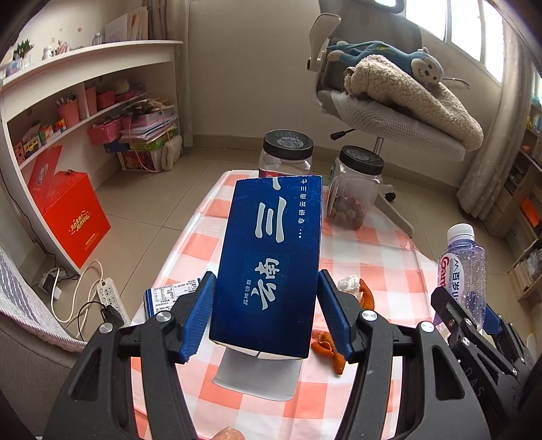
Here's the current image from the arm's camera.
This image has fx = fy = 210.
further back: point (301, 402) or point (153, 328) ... point (301, 402)
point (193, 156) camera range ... 120.5 cm
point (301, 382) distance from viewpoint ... 21.7 cm
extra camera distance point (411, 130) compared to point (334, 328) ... 28.9 cm
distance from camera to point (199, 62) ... 89.0 cm
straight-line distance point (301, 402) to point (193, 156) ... 130.3 cm
